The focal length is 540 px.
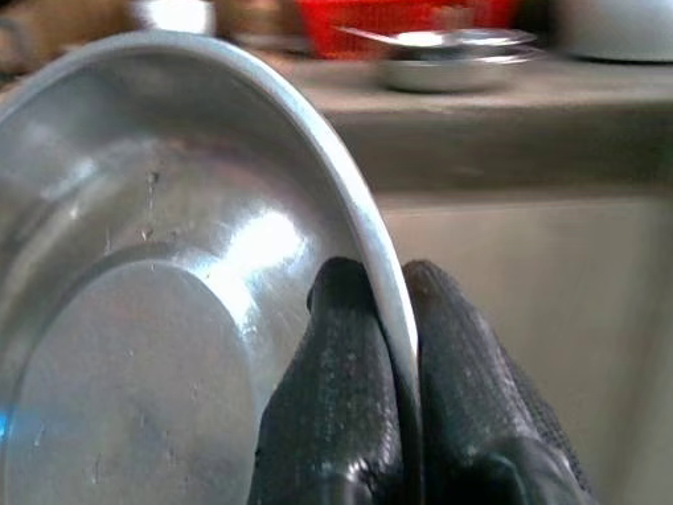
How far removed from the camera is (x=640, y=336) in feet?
1.75

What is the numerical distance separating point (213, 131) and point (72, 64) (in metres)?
0.04

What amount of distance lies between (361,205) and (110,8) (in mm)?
988

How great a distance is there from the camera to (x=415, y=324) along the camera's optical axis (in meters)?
0.07

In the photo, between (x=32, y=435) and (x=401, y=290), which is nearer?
(x=401, y=290)

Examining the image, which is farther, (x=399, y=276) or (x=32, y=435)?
(x=32, y=435)

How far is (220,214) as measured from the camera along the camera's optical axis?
0.466 ft

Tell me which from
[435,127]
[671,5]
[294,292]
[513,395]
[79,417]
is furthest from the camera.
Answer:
[671,5]

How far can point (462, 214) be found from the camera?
0.47m

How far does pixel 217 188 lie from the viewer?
0.14 metres

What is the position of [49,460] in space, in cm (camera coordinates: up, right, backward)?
(-5.8, -8.0, -15.0)

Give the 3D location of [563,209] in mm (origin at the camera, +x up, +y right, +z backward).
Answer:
(38, 198, -464)

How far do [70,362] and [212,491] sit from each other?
0.07 meters

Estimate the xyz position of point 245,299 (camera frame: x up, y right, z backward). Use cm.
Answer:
(-1.1, -2.2, -13.0)

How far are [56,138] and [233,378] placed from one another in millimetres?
91

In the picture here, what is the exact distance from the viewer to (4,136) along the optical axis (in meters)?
0.15

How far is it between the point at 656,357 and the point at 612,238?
15.6 cm

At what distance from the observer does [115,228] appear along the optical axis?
161 millimetres

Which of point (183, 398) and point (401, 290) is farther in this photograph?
point (183, 398)

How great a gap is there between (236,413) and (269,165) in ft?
0.19

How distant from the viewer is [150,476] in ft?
0.42

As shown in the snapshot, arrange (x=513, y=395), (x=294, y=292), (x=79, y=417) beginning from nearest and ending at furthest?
(x=513, y=395) < (x=294, y=292) < (x=79, y=417)

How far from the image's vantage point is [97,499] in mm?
136
